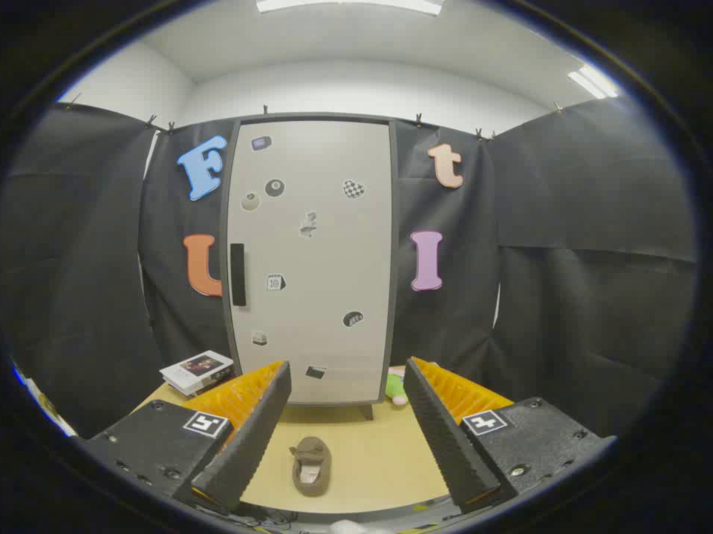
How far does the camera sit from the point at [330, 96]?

97.1 centimeters

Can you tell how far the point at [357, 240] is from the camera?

50.8 centimeters

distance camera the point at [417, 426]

56.6 centimeters

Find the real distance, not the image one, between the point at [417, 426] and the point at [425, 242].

86.1 centimeters

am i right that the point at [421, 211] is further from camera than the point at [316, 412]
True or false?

true

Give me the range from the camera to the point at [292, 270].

49.5 centimeters

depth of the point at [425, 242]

105.6 centimeters

